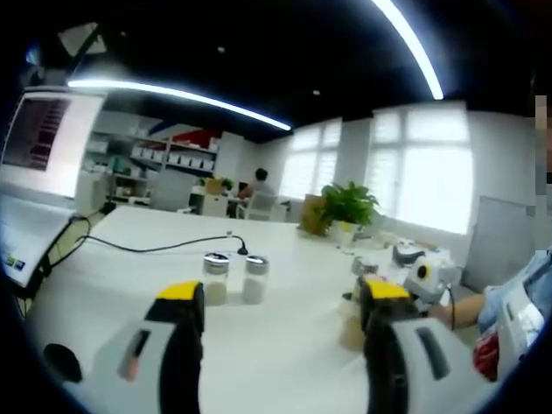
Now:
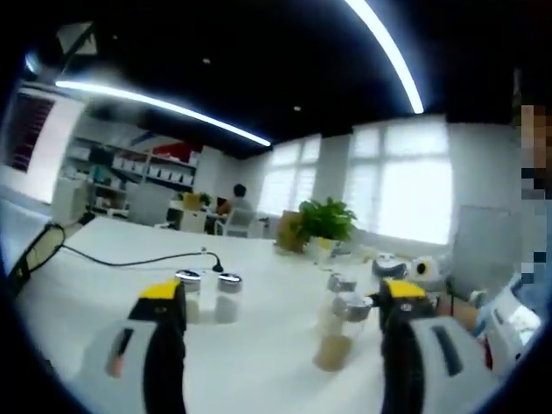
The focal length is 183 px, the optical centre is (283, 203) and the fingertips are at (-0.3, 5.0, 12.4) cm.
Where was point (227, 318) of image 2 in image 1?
[254, 299]
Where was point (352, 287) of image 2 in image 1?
[375, 270]
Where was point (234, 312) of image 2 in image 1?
[261, 294]
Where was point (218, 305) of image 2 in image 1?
[245, 287]
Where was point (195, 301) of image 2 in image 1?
[223, 283]
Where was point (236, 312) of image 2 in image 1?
[262, 294]
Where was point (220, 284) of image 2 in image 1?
[248, 266]
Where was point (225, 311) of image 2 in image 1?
[252, 292]
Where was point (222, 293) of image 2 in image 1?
[250, 275]
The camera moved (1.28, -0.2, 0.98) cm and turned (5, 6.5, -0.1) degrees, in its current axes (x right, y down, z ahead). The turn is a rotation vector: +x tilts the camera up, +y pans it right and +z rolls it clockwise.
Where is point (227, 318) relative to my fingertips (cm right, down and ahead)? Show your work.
Same point in image 1: (254, 299)
Lens distortion: too large to triangulate
Estimated depth ≈ 27.9 cm
Right of the camera ≈ -10.3 cm
Down from the camera ≈ 21.1 cm
From the fingertips = (right, down, depth) - fingertips = (-10.3, 21.1, 27.9) - (-0.3, 5.0, 12.4) = (-10.0, 16.1, 15.5) cm
Between the fingers? no
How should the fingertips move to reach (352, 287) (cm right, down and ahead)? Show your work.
Same point in image 1: (375, 270)
Lens distortion: too large to triangulate
Estimated depth ≈ 29.1 cm
Right of the camera ≈ 12.6 cm
Down from the camera ≈ 15.2 cm
From the fingertips = (right, down, depth) - fingertips = (12.6, 15.2, 29.1) - (-0.3, 5.0, 12.4) = (12.9, 10.2, 16.7) cm
Between the fingers? no
